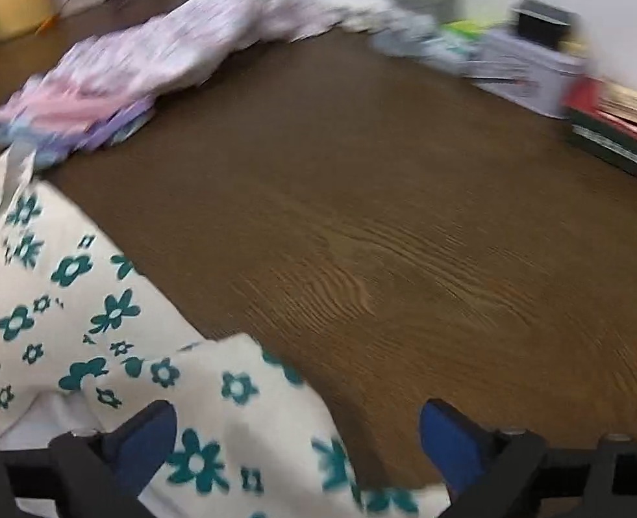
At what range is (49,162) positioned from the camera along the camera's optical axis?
0.376 metres

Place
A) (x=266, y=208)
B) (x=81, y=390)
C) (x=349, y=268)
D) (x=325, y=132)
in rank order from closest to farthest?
(x=81, y=390), (x=349, y=268), (x=266, y=208), (x=325, y=132)

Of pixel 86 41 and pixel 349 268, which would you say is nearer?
pixel 349 268

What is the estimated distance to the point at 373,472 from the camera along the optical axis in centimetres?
20.4

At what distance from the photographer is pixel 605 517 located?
0.054 metres

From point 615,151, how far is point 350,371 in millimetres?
312

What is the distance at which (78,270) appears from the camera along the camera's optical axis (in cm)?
27.9

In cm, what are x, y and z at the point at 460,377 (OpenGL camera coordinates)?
(7.3, -6.0, -23.8)

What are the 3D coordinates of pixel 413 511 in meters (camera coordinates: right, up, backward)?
(0.038, -0.099, -0.172)

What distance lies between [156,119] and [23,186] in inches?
5.39

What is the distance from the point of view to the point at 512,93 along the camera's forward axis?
0.437 metres

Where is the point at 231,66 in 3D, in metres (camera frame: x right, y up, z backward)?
(-0.093, 0.211, -0.498)

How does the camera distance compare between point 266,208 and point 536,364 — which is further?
point 266,208

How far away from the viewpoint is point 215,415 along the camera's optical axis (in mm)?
206

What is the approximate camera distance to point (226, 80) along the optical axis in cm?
47.4

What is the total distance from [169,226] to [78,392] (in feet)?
0.439

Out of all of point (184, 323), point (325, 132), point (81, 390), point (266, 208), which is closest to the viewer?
point (81, 390)

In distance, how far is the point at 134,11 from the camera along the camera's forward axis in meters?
0.700

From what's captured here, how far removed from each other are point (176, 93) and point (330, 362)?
1.117ft

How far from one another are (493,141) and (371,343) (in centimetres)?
23.6

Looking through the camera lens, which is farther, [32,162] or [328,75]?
[328,75]

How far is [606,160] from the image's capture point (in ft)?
1.223

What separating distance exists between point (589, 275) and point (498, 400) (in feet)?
0.397
